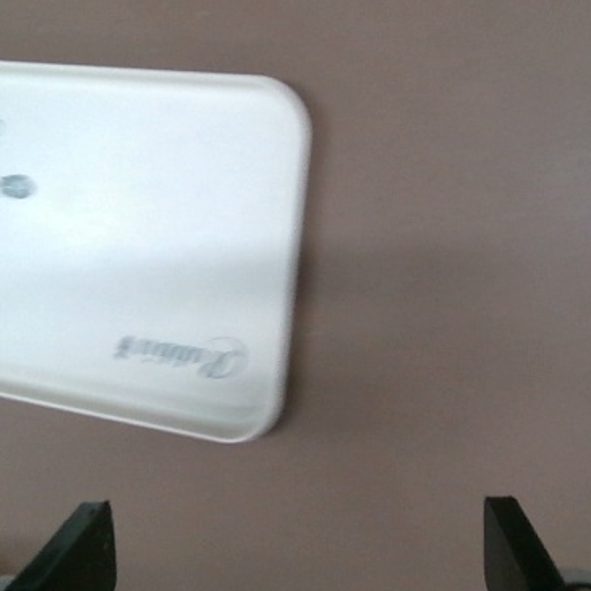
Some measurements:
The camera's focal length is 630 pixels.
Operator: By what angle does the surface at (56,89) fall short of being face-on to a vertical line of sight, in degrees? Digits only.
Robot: 2
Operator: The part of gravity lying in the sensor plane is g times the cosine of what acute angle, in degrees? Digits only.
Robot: 71
